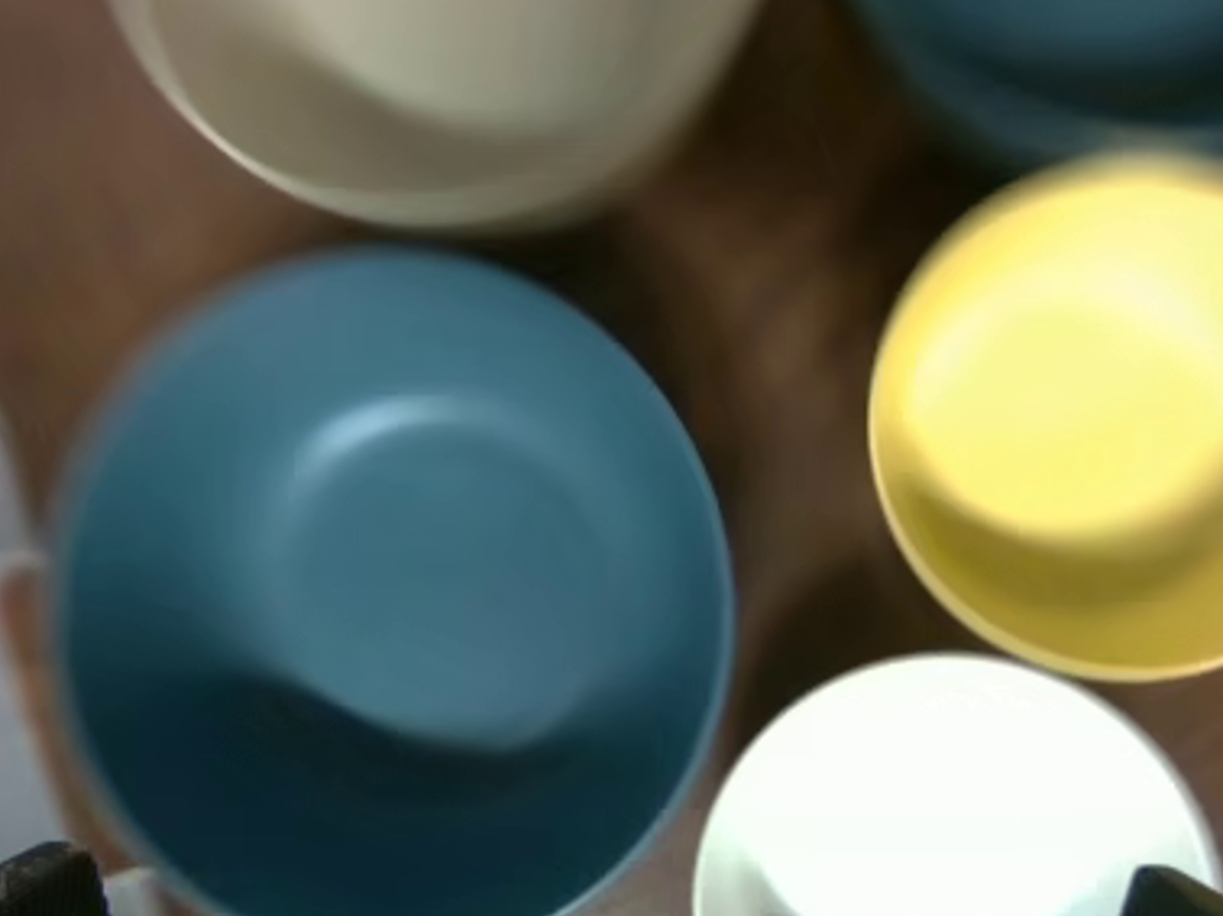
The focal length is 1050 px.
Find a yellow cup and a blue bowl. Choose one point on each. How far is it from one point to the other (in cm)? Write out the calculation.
Yellow cup: pixel (1146, 373), depth ≈ 28.2 cm
Blue bowl: pixel (393, 590), depth ≈ 31.3 cm
Difference in the image plane ≈ 21.7 cm
Depth difference = 31.3 − 28.2 = 3.1 cm
Distance = √(difference in the image plane² + depth difference²) = √(21.7² + 3.1²) = 21.9 cm
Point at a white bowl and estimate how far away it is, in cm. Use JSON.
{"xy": [946, 807], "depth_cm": 28.7}
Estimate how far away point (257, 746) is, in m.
0.30
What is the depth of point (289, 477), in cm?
30.8
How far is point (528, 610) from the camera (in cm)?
30.7
